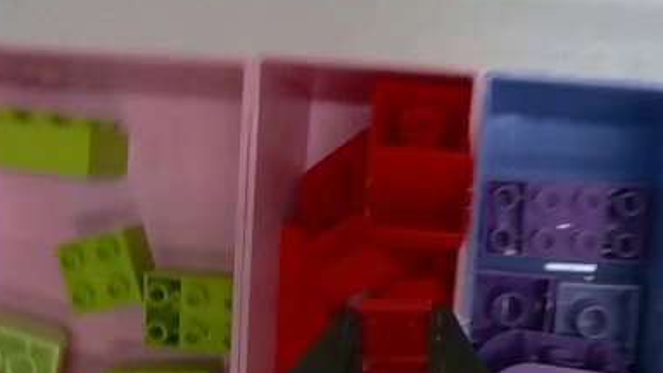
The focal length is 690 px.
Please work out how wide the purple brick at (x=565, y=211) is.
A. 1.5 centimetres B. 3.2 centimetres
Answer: B
